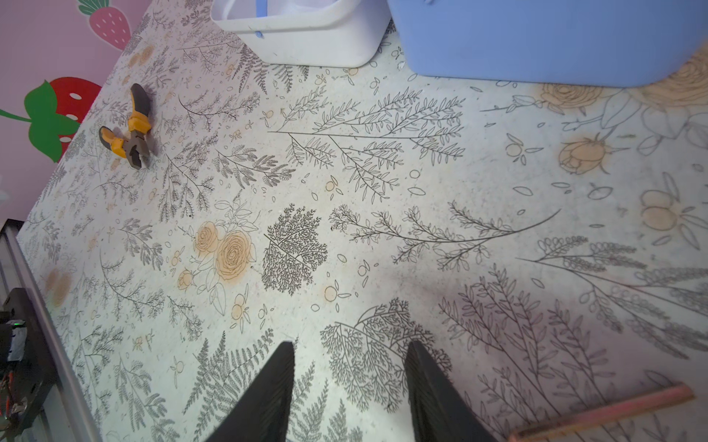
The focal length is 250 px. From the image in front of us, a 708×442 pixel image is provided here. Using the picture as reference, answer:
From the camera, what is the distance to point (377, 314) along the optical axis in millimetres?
146

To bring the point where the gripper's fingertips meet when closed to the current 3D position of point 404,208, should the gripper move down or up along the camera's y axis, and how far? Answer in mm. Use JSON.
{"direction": "up", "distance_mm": 54}

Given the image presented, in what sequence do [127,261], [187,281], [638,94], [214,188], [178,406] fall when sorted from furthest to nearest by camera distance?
[127,261], [214,188], [187,281], [178,406], [638,94]

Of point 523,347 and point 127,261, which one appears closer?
point 523,347

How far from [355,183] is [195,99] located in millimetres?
260

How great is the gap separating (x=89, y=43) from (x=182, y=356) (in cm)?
61.5

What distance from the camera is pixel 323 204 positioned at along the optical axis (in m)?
0.18

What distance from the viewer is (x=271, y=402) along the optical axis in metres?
0.07

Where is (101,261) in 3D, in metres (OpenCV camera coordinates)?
(-0.294, 0.051, 0.292)

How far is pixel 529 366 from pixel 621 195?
0.282ft

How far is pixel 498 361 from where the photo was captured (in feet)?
0.39

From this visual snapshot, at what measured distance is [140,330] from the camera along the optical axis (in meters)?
0.23

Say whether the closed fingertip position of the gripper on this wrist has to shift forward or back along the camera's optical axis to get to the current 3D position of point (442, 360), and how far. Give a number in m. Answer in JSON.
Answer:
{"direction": "forward", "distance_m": 0.033}

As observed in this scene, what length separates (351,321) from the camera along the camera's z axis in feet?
0.50

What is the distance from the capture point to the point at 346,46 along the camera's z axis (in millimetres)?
186

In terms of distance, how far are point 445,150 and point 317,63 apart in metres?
0.14

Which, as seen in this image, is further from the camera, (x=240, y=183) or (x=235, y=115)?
(x=235, y=115)

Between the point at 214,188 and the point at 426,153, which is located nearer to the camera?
the point at 426,153

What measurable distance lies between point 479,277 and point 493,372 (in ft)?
0.14

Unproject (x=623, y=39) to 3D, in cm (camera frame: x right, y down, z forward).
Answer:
(12.3, -7.4, 11.1)

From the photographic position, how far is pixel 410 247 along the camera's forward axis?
0.490ft

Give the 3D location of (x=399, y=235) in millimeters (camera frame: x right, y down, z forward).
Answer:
(31, 12, 154)

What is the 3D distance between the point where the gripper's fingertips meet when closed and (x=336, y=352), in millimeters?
63

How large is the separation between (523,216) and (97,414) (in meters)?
0.37

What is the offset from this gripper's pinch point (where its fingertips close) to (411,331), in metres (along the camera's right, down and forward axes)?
(0.035, 0.010, 0.042)

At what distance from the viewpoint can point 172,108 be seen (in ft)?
1.07

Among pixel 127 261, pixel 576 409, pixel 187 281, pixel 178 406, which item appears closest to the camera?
pixel 576 409
